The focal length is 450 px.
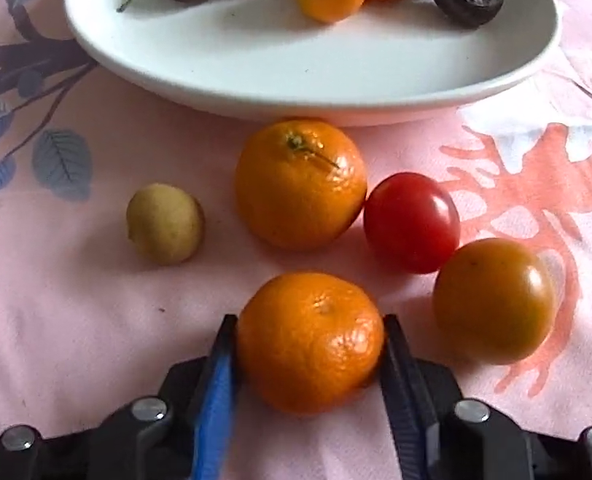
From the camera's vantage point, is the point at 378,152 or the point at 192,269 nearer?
the point at 192,269

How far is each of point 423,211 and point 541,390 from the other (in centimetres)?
7.1

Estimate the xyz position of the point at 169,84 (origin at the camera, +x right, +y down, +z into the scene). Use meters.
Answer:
(-0.041, -0.049, 0.134)

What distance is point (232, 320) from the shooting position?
11.7 cm

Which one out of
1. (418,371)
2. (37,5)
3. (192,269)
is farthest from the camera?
(37,5)

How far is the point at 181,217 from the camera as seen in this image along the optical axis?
0.131 m

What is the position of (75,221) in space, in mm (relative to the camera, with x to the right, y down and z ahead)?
(-80, -6, 149)

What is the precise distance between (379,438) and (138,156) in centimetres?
13.1

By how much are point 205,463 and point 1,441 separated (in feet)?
0.132

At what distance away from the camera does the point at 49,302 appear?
0.438 feet

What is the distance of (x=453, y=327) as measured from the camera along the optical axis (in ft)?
0.378

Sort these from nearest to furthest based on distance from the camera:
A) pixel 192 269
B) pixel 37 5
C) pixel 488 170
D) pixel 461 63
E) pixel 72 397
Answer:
pixel 72 397
pixel 192 269
pixel 488 170
pixel 461 63
pixel 37 5

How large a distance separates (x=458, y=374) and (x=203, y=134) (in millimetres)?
127

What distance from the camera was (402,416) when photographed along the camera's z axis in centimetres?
9.0

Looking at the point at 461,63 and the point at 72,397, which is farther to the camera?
the point at 461,63

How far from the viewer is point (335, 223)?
0.416 feet

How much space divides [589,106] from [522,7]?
0.064 m

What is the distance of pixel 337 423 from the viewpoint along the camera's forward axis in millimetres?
119

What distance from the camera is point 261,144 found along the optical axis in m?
0.128

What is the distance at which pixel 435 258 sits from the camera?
0.423ft

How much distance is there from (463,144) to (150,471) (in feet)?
0.523

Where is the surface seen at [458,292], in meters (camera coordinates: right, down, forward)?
(0.043, 0.014, 0.113)

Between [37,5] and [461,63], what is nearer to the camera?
[461,63]
